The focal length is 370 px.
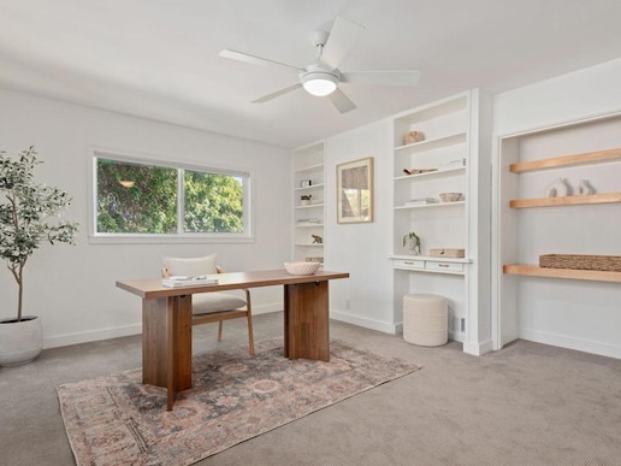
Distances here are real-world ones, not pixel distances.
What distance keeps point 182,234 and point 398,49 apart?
3.29 m

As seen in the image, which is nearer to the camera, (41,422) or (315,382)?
(41,422)

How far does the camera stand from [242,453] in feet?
6.06

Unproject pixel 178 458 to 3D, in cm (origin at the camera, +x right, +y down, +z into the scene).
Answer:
(-64, 110, 180)

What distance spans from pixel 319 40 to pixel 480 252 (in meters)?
2.32

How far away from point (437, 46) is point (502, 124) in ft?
4.13

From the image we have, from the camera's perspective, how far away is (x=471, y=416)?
218cm

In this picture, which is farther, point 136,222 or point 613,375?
point 136,222

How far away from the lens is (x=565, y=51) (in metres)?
2.69

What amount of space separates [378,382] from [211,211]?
128 inches

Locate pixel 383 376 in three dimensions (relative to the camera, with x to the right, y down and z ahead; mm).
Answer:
(565, 1109, 2812)

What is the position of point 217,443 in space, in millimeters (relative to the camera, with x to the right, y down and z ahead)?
(-485, 1099, 1919)

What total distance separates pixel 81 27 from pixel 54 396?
2.47 meters

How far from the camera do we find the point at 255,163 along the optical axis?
5326 mm

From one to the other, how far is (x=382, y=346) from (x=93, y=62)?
351 centimetres

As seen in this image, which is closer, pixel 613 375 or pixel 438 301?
pixel 613 375

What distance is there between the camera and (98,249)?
4.02 m

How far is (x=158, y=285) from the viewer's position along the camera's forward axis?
7.87 feet

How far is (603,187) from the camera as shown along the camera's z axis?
3.19 m

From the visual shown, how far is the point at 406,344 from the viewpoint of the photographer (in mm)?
3666

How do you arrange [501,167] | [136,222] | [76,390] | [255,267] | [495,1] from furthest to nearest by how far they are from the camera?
[255,267] > [136,222] > [501,167] > [76,390] > [495,1]

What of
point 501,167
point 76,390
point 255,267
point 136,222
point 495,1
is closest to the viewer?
point 495,1

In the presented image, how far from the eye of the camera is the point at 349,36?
2.05 m
